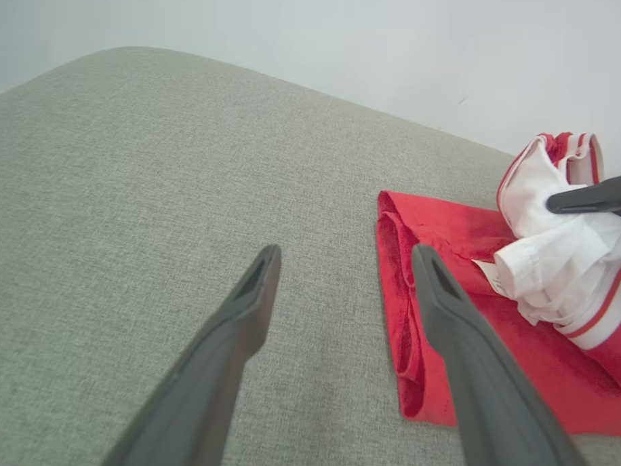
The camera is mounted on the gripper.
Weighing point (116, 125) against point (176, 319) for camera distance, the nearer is point (176, 319).
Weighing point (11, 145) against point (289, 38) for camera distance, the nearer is point (11, 145).
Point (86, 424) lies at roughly 137 millimeters from the camera.
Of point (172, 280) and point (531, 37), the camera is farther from point (531, 37).
